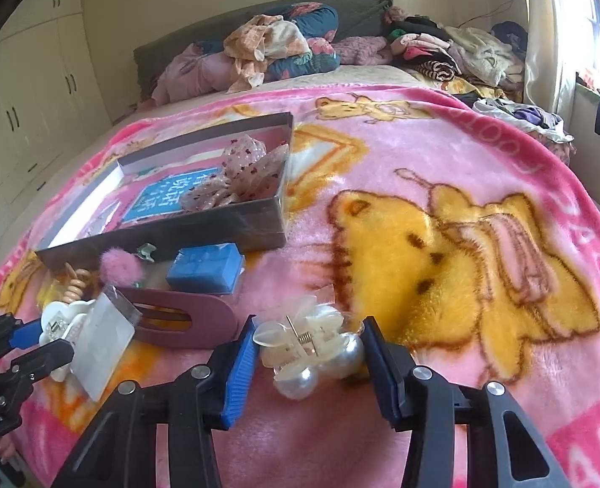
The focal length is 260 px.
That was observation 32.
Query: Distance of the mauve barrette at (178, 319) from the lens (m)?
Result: 0.132 m.
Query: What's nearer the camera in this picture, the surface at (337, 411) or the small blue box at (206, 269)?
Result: The surface at (337, 411).
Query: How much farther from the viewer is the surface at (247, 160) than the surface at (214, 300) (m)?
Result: 0.082 m.
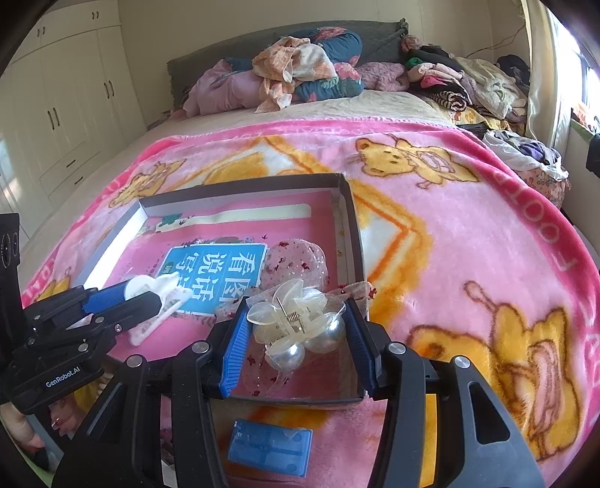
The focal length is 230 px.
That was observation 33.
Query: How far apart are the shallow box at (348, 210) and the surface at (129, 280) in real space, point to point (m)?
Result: 0.204 m.
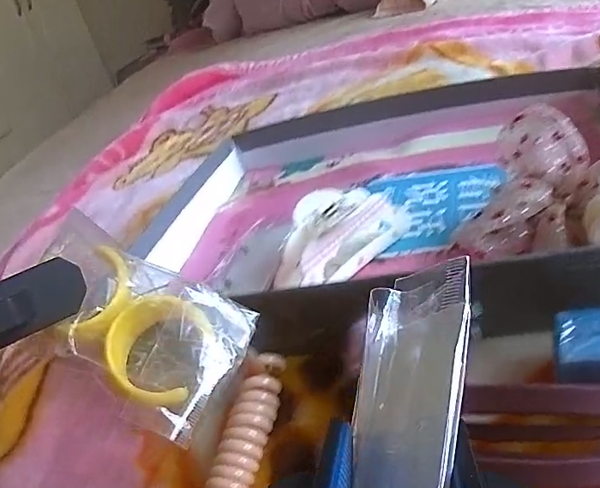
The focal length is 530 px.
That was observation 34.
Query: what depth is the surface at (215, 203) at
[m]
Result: 0.404 m.
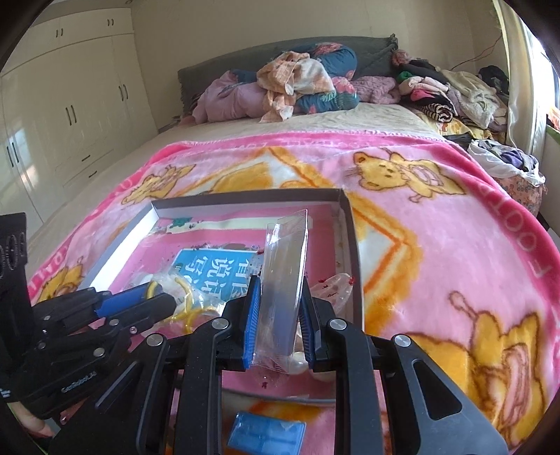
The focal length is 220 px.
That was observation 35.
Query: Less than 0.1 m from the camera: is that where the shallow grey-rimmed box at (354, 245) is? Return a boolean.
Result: False
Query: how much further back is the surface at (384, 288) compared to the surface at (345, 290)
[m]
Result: 0.038 m.
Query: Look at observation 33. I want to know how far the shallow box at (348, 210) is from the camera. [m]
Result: 0.208 m.
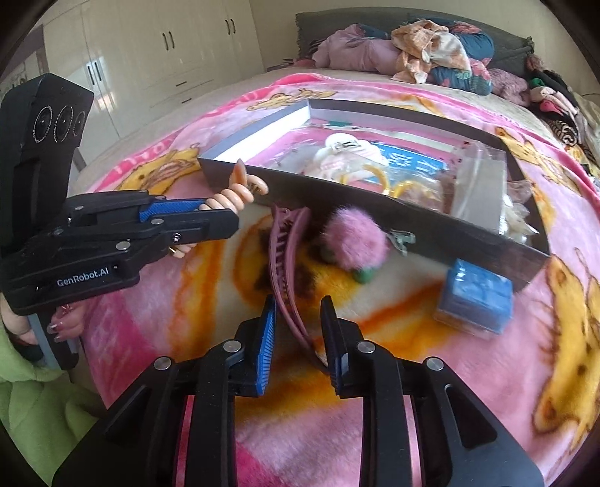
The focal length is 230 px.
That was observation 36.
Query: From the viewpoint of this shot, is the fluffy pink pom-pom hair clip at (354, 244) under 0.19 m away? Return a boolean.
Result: True
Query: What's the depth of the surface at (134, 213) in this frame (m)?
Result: 0.127 m.
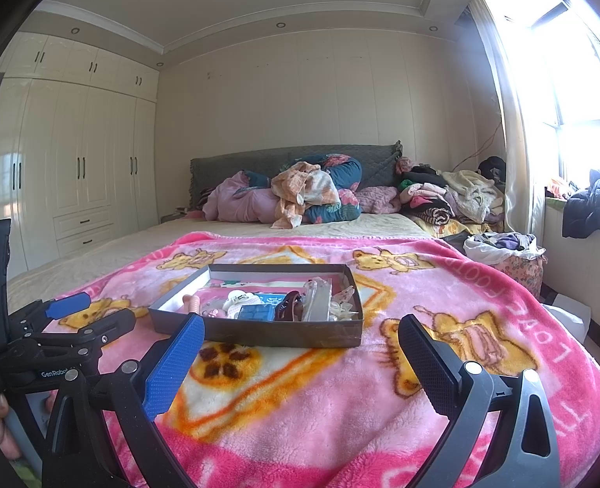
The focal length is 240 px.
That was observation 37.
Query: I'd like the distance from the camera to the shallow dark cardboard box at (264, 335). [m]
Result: 0.277 m.
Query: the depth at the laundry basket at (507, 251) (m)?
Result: 0.931 m.
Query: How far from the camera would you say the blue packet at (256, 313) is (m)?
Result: 0.287 m.
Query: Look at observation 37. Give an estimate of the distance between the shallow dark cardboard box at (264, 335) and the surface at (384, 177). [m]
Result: 2.044 m.
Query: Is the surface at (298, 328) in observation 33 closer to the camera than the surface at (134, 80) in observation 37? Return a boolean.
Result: True
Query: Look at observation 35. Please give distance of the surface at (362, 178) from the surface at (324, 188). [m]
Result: 0.124 m.
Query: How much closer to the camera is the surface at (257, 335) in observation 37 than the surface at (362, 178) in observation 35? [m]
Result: 0.061 m.
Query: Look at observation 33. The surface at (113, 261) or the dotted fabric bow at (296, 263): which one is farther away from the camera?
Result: The surface at (113, 261).
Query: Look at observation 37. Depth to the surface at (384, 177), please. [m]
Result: 2.018 m.
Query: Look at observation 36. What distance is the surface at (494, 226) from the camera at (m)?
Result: 0.103 m.
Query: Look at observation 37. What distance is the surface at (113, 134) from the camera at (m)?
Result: 1.887 m.
